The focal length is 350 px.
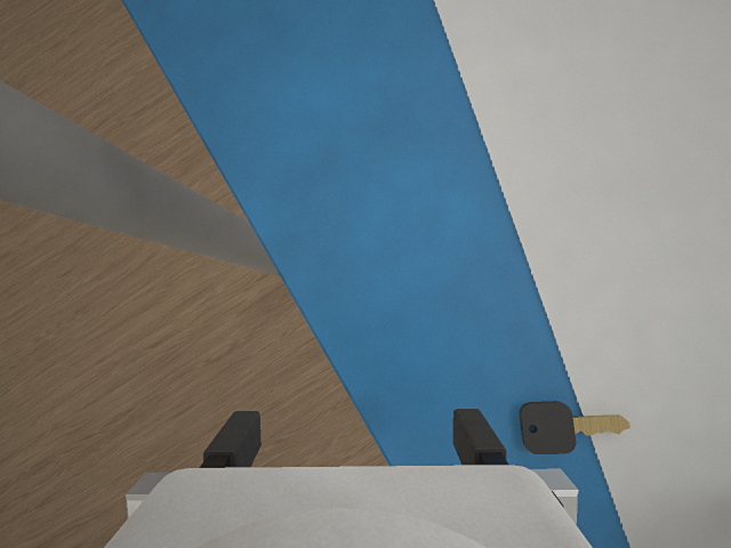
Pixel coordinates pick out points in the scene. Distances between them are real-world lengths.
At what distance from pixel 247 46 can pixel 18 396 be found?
1.578 metres

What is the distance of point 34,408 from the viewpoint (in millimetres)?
1176

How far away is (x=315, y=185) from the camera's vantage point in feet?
0.640

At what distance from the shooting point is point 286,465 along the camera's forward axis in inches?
41.72

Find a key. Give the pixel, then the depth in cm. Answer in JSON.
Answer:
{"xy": [561, 427], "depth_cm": 16.4}

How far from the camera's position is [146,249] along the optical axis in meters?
1.189

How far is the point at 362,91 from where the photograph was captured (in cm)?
19.8

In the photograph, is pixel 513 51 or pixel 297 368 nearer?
pixel 513 51

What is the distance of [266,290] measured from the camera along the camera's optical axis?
112.4 centimetres

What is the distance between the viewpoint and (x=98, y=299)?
1190 millimetres

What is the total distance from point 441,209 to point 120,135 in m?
1.477

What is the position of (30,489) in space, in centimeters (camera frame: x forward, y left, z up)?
(114.8, 110.2, -70.8)

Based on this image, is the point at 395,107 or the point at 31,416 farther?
the point at 31,416

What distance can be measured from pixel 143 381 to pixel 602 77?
1359 mm

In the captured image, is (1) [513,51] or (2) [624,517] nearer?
(2) [624,517]

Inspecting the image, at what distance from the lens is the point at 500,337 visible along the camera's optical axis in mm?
175

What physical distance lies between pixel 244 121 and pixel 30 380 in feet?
4.997

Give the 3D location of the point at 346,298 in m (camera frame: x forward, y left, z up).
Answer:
(0.186, 0.010, -0.013)
